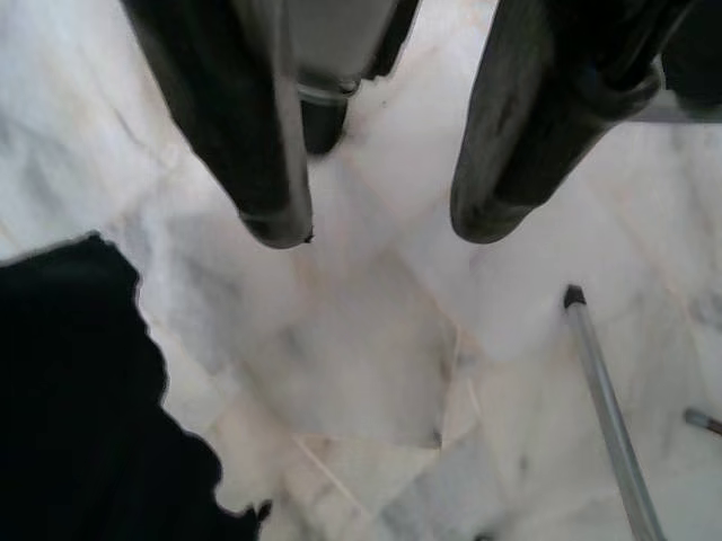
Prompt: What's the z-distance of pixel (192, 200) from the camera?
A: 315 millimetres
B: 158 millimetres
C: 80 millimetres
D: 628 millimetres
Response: D

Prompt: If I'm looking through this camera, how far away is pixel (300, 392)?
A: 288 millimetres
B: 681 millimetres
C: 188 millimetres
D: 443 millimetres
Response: B

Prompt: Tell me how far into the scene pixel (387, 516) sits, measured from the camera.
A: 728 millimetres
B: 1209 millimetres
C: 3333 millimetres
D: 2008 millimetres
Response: A

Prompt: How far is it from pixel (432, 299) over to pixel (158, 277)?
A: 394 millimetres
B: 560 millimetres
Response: A

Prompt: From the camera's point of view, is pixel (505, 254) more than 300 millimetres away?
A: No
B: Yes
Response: B

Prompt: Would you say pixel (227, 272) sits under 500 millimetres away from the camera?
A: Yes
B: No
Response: B

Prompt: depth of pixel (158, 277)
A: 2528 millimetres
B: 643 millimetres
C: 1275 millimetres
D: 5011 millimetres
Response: B

